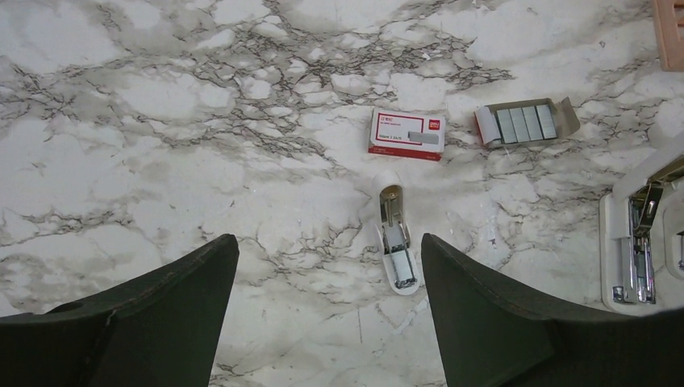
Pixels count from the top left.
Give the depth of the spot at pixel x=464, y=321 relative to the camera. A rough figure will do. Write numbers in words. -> ten centimetres
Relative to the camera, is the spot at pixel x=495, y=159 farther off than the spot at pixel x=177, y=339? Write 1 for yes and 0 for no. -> 1
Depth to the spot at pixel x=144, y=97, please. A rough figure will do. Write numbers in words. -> thirty-four centimetres
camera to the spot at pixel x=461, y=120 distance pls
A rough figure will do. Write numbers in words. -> thirty-four centimetres
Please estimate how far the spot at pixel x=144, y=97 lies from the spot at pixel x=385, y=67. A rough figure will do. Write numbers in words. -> twenty-four centimetres
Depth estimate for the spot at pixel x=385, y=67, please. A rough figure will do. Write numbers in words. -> thirty-five centimetres
